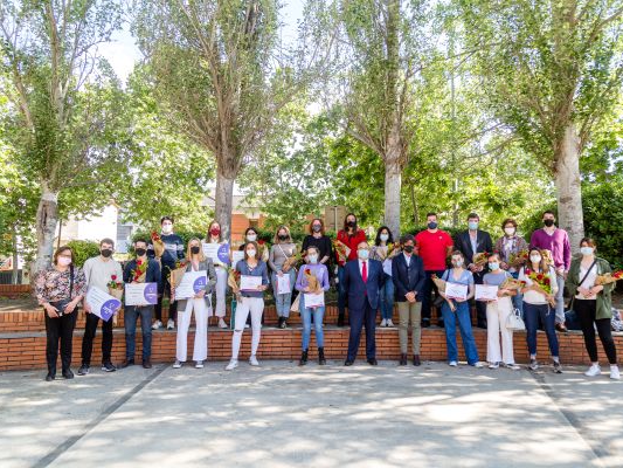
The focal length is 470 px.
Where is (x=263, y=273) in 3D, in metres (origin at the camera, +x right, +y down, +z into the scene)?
(-0.81, 0.67, 8.07)

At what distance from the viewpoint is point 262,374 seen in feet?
23.9

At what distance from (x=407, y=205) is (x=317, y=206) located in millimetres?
3684

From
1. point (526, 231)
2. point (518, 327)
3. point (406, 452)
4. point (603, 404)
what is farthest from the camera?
point (526, 231)

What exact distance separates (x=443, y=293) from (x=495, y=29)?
20.8 feet

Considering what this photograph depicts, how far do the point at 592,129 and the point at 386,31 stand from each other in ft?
17.3

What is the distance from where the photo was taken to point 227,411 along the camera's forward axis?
5.47 meters

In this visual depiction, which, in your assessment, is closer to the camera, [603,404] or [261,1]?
[603,404]

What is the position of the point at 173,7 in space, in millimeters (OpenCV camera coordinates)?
(-3174, -5211, 10964)

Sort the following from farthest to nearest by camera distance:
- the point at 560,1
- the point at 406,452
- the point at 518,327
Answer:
the point at 560,1, the point at 518,327, the point at 406,452

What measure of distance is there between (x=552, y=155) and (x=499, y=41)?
2796 millimetres

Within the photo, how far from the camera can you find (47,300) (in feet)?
22.9

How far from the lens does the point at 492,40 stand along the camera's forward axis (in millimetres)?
10504

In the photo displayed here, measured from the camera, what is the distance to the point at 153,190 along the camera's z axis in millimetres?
21827

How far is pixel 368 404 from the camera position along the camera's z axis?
5.68 metres

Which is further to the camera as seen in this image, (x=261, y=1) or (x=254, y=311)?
(x=261, y=1)

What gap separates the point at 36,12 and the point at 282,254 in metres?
8.66

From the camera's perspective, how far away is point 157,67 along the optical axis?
436 inches

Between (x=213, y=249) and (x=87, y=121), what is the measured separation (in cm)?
610

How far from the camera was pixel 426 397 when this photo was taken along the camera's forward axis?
5964mm

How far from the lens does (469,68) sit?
12137 millimetres

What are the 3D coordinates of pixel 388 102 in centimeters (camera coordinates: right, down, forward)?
(187, -318, 1137)

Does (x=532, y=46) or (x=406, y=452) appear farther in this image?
(x=532, y=46)
